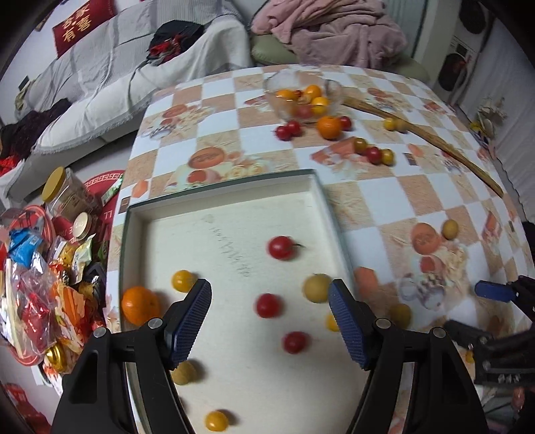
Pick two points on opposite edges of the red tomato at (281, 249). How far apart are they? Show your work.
True size ≈ 2.3 cm
Edge pixels: (275, 258), (290, 237)
Size in pixels = √((290 − 275)² + (258 − 237)²) = 26 px
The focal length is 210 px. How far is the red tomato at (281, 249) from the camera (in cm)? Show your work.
Distance from the camera = focal length × true size ÷ size in pixels = 210 × 2.3 ÷ 26 = 18.6 cm
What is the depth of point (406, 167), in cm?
24.7
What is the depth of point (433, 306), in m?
0.166
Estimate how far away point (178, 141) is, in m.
0.280
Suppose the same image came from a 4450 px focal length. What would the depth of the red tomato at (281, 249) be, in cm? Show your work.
Distance from the camera = focal length × true size ÷ size in pixels = 4450 × 2.3 ÷ 26 = 393.7 cm
